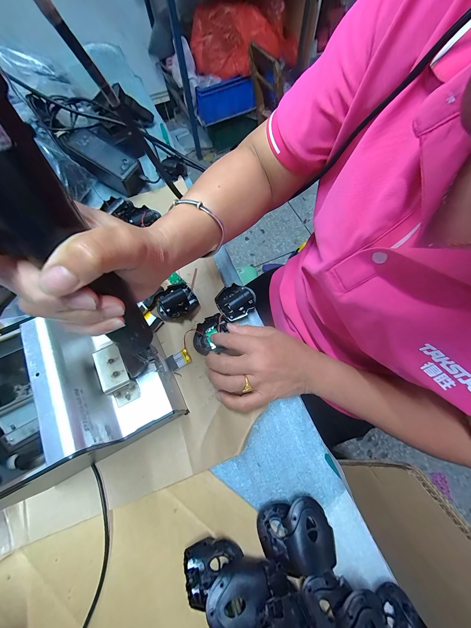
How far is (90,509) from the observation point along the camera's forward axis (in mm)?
271

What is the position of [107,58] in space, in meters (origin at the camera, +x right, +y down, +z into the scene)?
(-0.441, -0.883, 0.798)

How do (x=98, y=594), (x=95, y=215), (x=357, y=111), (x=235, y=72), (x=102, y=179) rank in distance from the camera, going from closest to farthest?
1. (x=95, y=215)
2. (x=357, y=111)
3. (x=98, y=594)
4. (x=102, y=179)
5. (x=235, y=72)

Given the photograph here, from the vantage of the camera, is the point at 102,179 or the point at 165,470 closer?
the point at 165,470

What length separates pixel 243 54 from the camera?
43.20 inches

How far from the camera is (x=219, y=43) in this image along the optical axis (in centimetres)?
105.8

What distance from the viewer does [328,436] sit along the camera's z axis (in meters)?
0.46

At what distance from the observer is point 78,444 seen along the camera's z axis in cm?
17.1

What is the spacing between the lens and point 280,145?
0.858 feet

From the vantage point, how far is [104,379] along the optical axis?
8.86 inches

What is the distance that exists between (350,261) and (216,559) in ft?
1.11

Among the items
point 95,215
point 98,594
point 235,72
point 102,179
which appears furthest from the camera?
point 235,72

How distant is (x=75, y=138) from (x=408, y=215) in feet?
1.75

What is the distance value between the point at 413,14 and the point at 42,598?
605 mm

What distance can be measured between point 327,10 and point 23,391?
6.503 ft

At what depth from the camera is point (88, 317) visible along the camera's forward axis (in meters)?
0.15

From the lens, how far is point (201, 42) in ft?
3.61

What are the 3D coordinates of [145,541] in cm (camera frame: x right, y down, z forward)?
(-9.9, 25.0, 25.3)

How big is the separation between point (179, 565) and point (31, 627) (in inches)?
6.21

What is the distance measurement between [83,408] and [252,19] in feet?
5.64

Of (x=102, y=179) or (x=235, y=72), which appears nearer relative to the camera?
(x=102, y=179)

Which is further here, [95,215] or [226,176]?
[226,176]

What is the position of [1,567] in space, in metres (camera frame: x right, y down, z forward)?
(-0.254, 0.276, 0.251)
